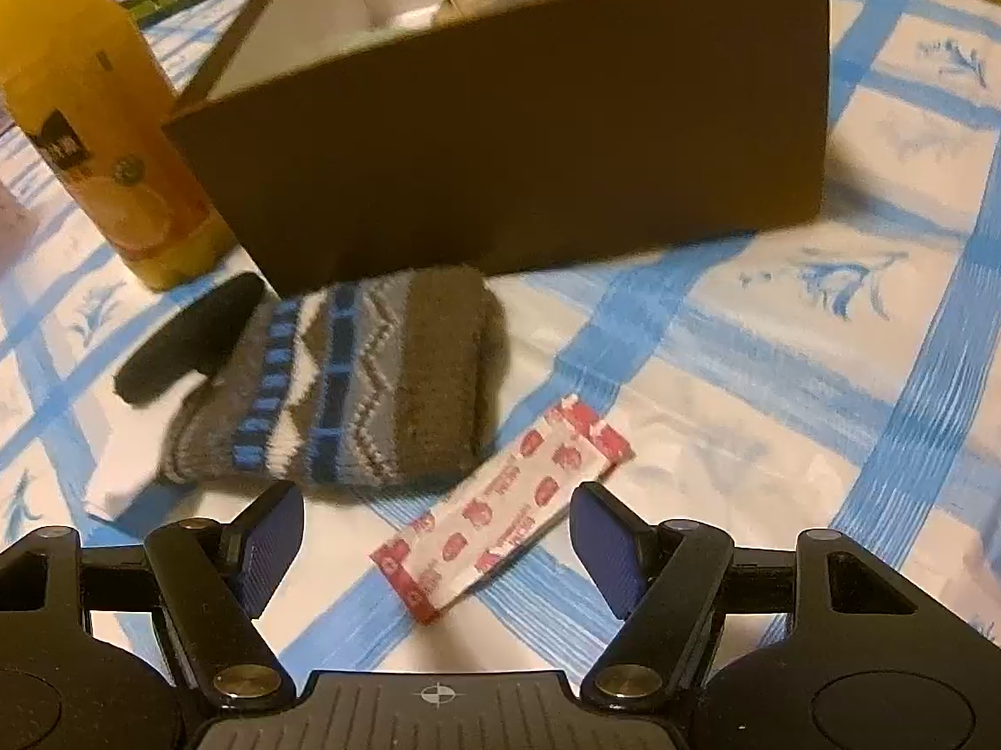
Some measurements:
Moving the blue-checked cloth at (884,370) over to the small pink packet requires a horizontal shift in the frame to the left.
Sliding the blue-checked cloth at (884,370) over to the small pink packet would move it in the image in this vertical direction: down.
